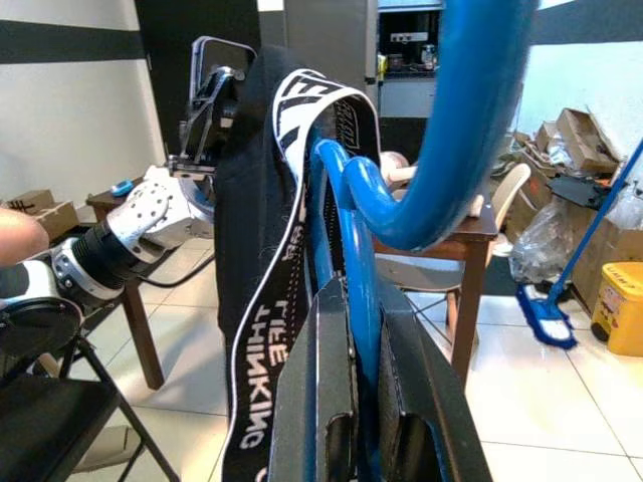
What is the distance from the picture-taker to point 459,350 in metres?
0.89

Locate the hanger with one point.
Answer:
(362, 201)

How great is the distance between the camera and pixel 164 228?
0.35 meters

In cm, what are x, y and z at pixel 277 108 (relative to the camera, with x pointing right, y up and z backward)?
(-1.7, 4.8, -15.6)

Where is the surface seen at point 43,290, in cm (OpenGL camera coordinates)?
(-23.3, -4.8, -34.1)

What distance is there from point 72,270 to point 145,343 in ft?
2.89

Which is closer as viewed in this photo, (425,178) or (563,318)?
(425,178)

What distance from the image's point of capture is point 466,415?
2.63 inches

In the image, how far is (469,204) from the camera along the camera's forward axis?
0.06 meters

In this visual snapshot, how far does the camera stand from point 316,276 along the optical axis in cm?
14.1

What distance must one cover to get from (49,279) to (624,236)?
1429 millimetres

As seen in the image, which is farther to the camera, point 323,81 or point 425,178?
point 323,81

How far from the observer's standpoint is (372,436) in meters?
0.07

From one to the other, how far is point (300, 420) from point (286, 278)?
0.08 meters

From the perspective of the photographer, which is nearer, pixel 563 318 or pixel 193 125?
pixel 193 125

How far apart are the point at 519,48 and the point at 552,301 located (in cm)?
149.7

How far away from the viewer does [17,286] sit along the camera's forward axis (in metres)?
0.33

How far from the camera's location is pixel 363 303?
0.262 feet
